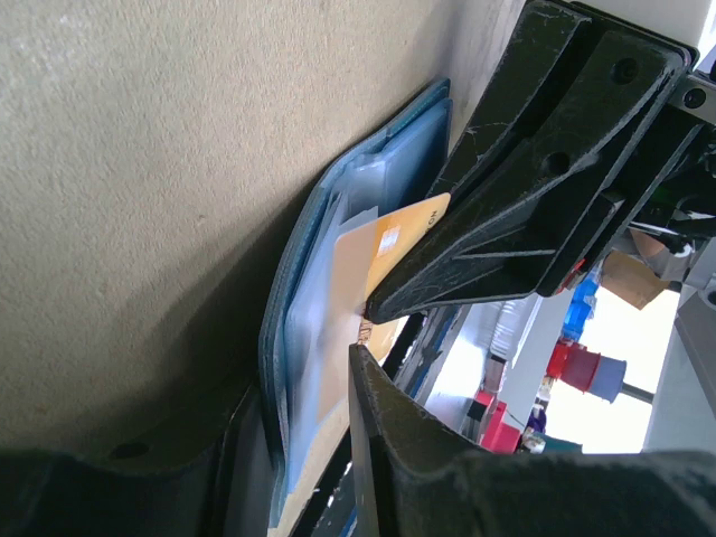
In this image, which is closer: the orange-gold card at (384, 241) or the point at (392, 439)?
The point at (392, 439).
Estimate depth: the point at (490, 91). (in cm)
Roughly 17.7 centimeters.
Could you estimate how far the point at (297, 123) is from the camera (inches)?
Roughly 4.9 inches.
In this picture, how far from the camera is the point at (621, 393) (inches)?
Roughly 107.9 inches.
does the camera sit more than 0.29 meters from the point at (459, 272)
No.
